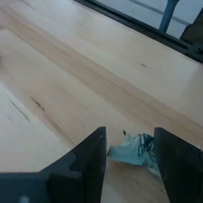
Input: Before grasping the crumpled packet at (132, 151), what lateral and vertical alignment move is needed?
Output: 0.0 cm right, then 0.5 cm down.
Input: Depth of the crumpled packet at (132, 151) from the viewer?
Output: Roughly 10.3 cm.
